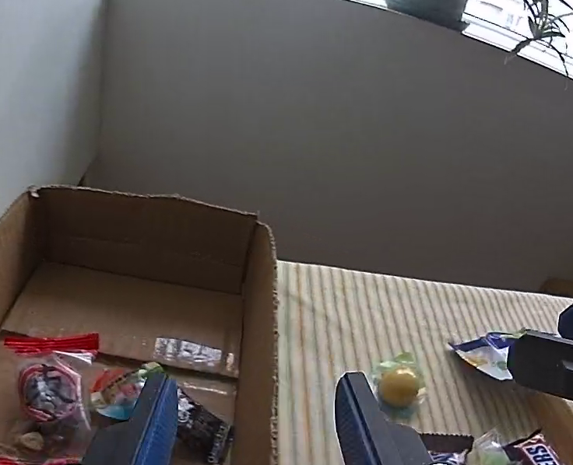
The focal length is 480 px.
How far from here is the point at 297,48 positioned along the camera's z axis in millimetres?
690

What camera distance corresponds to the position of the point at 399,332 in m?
0.342

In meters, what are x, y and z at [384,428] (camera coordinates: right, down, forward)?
(0.021, 0.040, 0.092)

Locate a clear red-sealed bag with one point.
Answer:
[48, 387]

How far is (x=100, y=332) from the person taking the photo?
27.3 cm

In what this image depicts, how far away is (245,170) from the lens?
791 mm

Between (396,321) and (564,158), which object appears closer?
(396,321)

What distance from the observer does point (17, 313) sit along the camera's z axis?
0.265 metres

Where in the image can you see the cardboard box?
[258,337]

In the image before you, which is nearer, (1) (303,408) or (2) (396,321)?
(1) (303,408)

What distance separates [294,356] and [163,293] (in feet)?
0.323

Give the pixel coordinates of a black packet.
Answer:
(205, 430)

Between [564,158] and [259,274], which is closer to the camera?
[259,274]

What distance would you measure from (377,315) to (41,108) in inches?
16.00

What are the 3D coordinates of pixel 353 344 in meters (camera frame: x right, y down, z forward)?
(0.046, 0.076, 0.321)

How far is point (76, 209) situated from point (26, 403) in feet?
0.481

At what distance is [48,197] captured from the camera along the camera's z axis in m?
0.295

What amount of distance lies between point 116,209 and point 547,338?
0.867 ft

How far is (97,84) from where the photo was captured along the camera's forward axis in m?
0.667

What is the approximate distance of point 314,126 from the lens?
0.760 metres
